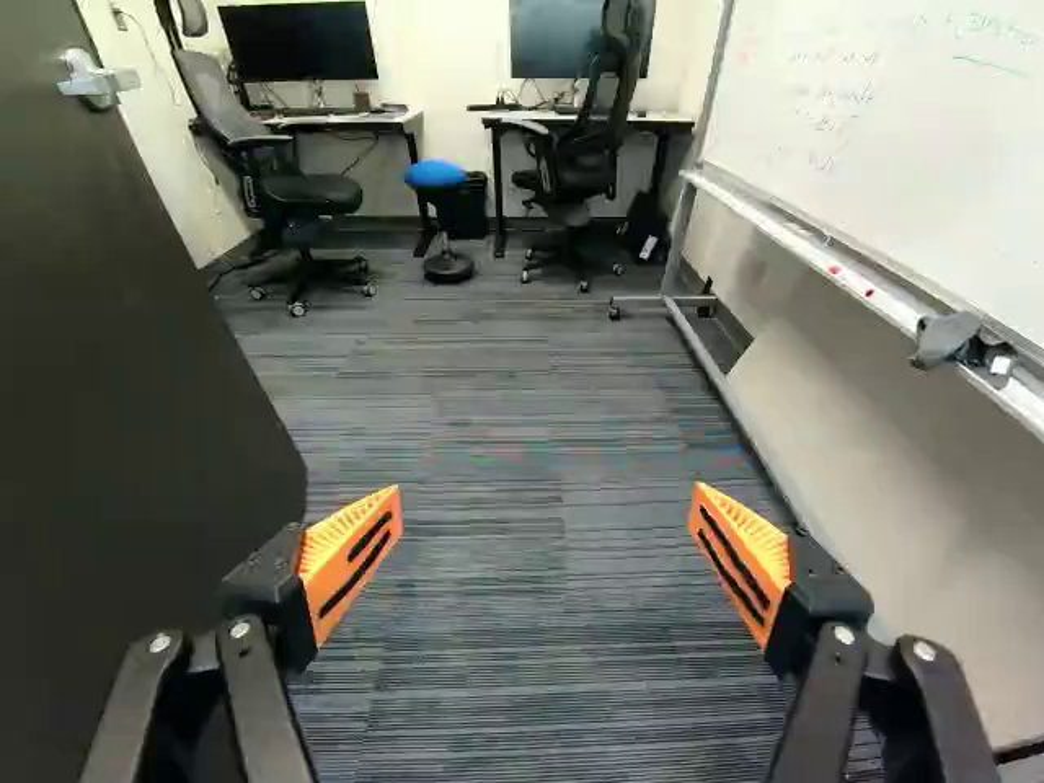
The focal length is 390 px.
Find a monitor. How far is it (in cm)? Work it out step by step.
Pixel: (287, 41)
Edge pixels: (229, 43), (371, 40)
Span in pixels = √((371 - 229)² + (43 - 40)²) = 142 px
Physical span ≈ 80.3 cm
Depth = focal length × physical span / span in pixels = 390 × 80.3 / 142 = 220.5 cm
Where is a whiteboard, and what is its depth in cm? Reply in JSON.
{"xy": [886, 118], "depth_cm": 72.8}
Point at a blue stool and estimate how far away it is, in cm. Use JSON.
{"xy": [436, 180], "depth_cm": 193.3}
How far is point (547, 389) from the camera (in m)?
1.571
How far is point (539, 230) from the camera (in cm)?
304.7
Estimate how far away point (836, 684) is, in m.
0.090
